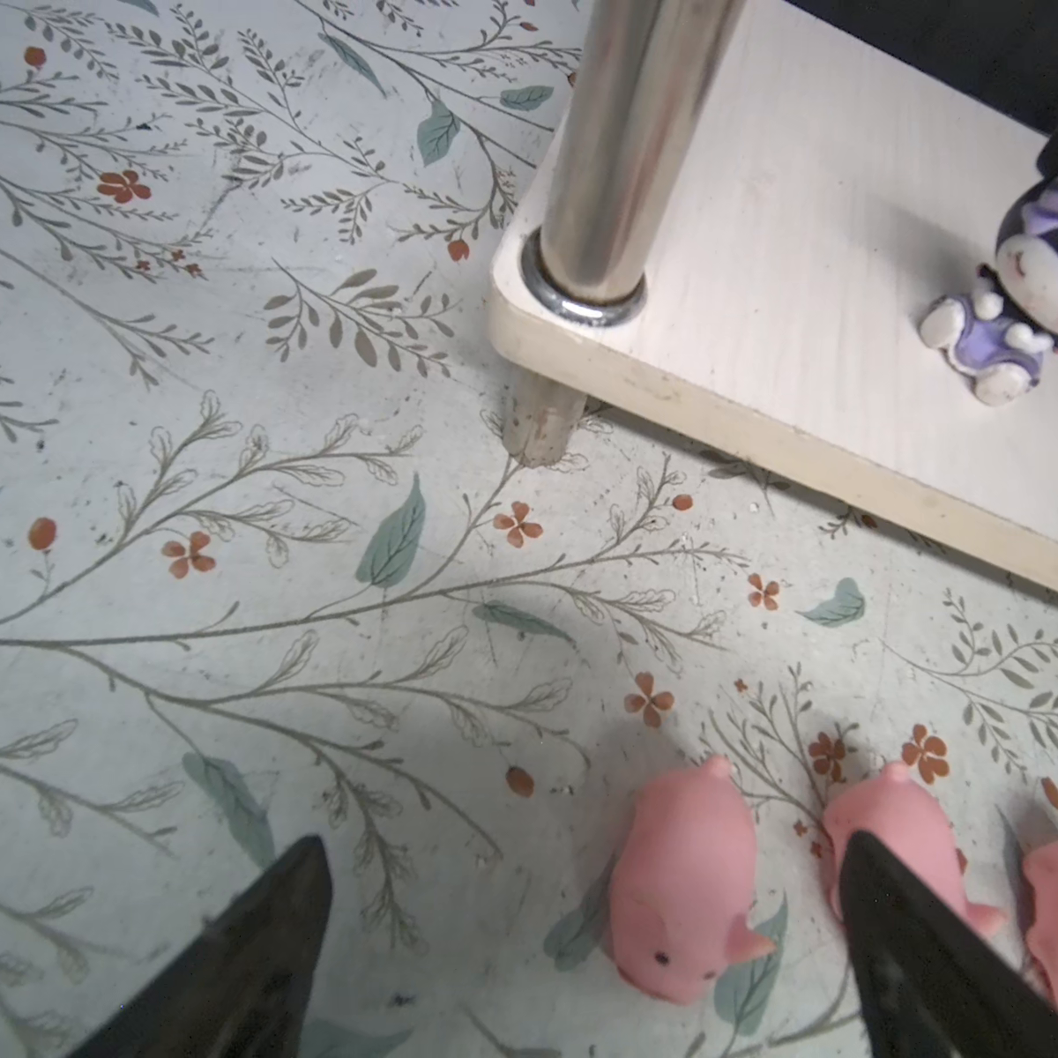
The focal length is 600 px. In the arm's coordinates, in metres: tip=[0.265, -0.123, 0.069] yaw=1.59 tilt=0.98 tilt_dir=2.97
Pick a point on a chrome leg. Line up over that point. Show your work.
Chrome leg: at (617, 155)
Going straight down, the gripper lands at: (515, 872)
Error right in the picture ≈ -0.004 m
Error up in the picture ≈ 0.107 m
Picture right, in the arm's axes = (cos(yaw), sin(yaw)) = (cos(1.59), sin(1.59)) = (-0.019, 1.000)
Picture up, in the arm's axes = (-sin(yaw), cos(yaw)) = (-1.000, -0.019)
Move = error right × picture right + error up × picture up = -0.004 × (-0.019, 1.000) + 0.107 × (-1.000, -0.019) = (-0.107, -0.006) m
New position = tip + move = (0.265, -0.123) + (-0.107, -0.006) = (0.158, -0.129) m
Distance to move = √((-0.107)² + (-0.006)²) = 0.107 m
Lined up before moving (within 0.02 m)? 0.107 ≥ 0.02, so no
